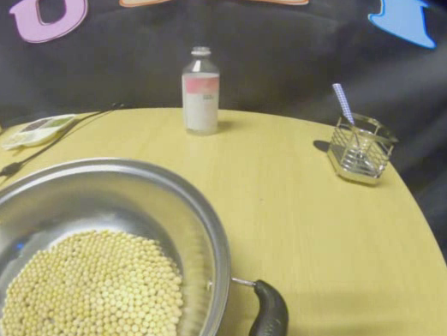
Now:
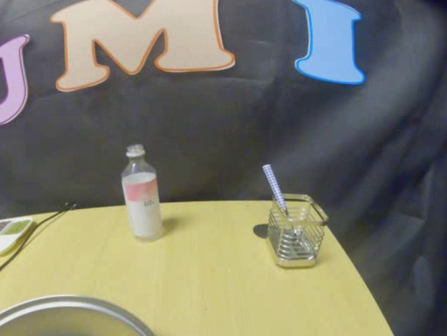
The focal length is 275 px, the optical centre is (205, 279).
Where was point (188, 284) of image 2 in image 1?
[244, 176]
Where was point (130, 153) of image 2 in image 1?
[195, 52]
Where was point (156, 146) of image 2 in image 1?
[221, 54]
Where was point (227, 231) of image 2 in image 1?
[286, 139]
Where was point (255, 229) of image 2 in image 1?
[316, 143]
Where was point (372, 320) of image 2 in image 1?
[429, 250]
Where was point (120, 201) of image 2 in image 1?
[175, 99]
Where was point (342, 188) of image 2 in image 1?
[407, 130]
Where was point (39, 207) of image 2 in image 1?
[86, 109]
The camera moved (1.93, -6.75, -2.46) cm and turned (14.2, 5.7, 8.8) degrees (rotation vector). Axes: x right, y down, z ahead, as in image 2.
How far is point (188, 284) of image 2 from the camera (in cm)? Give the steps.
Same point in image 1: (244, 176)
Lens distortion: too large to triangulate
Depth by eye: about 34.7 cm
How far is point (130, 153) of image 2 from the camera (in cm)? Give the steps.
Same point in image 1: (195, 52)
Lens distortion: too large to triangulate
Depth by eye: about 33.4 cm
